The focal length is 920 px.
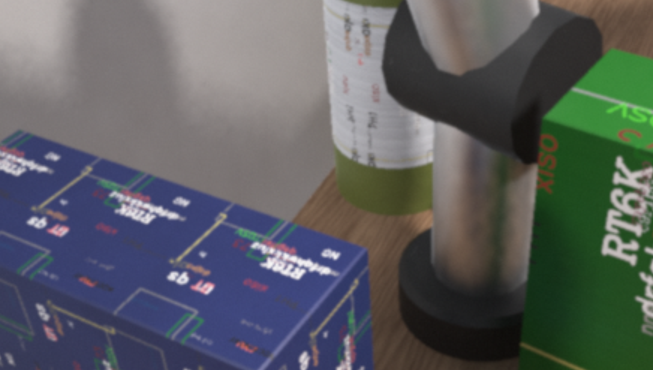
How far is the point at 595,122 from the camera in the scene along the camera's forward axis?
33.9cm

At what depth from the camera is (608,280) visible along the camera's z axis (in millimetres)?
365

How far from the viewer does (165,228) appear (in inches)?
11.62

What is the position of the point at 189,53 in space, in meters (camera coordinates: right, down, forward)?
(-0.161, -0.155, 1.110)

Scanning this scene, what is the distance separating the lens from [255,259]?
280 millimetres

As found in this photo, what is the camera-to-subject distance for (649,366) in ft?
1.231

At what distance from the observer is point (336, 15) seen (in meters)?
0.567

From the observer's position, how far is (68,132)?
37.05 inches

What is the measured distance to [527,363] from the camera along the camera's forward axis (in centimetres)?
42.1

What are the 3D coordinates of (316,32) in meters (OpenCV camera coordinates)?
(-0.014, -0.231, 1.414)

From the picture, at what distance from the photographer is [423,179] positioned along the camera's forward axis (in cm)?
62.0

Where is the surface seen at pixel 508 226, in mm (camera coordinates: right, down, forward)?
(97, 22, 486)
